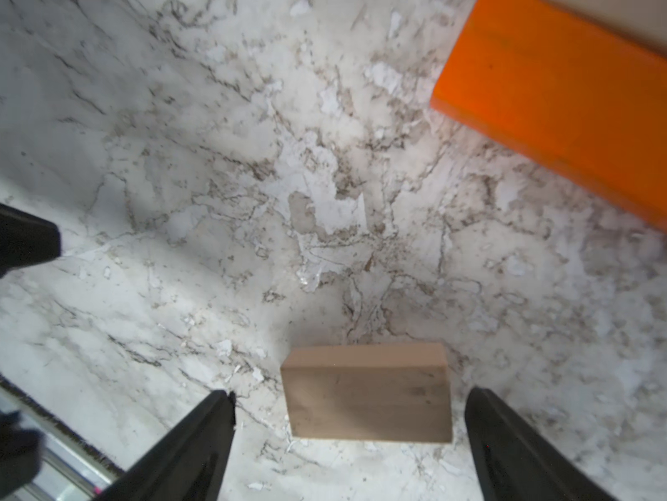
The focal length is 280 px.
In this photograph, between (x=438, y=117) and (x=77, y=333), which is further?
(x=77, y=333)

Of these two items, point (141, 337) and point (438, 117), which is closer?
point (438, 117)

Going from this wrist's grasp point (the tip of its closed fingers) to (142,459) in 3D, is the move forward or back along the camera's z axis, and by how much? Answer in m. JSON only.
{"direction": "back", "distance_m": 0.026}

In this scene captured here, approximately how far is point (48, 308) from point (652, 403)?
0.26 metres

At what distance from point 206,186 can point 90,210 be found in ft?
0.19

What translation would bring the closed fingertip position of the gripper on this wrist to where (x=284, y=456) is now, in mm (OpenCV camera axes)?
(-26, 36, 33)

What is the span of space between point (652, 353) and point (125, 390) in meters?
0.22

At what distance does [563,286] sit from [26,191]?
0.734 feet

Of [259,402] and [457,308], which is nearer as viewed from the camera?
[457,308]

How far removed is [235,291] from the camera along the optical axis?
0.12m

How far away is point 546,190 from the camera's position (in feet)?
0.28

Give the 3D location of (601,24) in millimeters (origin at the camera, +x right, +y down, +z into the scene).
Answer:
(67, -52, 67)

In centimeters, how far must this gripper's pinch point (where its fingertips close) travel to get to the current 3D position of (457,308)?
5.1

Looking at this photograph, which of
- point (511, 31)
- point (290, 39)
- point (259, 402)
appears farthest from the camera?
point (259, 402)

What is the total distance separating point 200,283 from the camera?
12.1cm

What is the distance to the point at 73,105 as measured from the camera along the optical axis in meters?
0.12

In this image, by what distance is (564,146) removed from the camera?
7.2 cm

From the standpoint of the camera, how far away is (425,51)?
87 mm

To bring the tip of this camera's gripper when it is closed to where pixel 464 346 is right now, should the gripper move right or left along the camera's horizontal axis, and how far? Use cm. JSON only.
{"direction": "right", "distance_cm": 4.4}

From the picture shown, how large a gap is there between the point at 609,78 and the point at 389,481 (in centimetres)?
14.7

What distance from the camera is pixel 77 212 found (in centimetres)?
12.9

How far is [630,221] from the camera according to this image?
8.2cm

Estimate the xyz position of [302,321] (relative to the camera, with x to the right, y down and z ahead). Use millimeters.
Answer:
(-12, 26, 114)

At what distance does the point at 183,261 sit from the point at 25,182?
0.08m

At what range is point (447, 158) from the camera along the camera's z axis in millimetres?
91

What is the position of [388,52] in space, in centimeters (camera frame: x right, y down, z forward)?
(1.8, -5.9, 8.9)

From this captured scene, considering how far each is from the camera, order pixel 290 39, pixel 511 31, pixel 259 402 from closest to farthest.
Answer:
pixel 511 31 → pixel 290 39 → pixel 259 402
